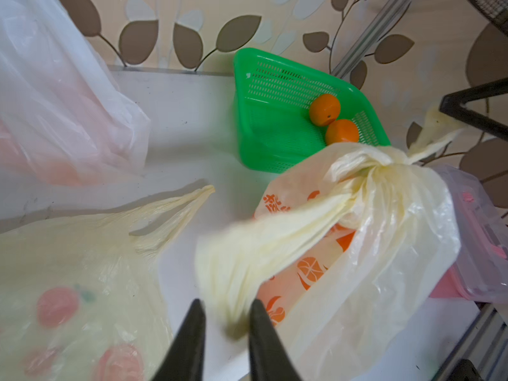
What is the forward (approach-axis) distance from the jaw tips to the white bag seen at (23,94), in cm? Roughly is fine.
roughly 17 cm

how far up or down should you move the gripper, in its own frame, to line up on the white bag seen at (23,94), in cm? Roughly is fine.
7 cm up

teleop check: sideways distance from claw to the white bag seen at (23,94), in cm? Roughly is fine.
21 cm to the left

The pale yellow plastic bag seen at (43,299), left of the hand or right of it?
left

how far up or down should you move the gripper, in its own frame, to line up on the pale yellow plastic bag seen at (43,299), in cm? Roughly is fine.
13 cm down

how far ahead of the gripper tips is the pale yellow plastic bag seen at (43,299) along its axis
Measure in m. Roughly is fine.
roughly 0.10 m

